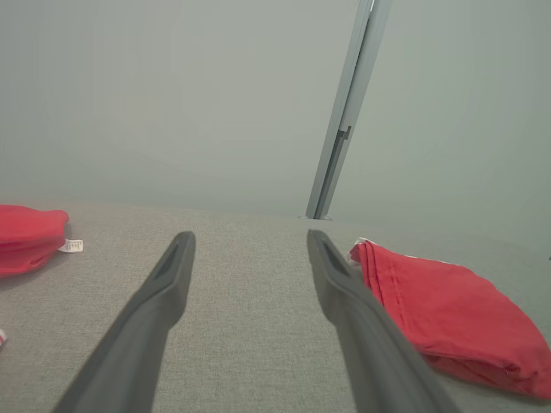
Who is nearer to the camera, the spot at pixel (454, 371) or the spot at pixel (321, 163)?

Of the spot at pixel (454, 371) and the spot at pixel (321, 163), the camera is closer to the spot at pixel (454, 371).

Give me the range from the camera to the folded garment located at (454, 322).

Along the camera's viewing axis, the folded garment located at (454, 322) is 9.9 inches out.

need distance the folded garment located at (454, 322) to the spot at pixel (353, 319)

The actual distance between the folded garment located at (454, 322) and the spot at pixel (353, 319) is close to 9.5 inches.

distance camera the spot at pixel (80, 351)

The range from the camera to the spot at pixel (80, 351) is 7.7 inches.

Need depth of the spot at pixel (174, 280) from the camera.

The camera is separated from the spot at pixel (174, 280) by 3.1 inches.

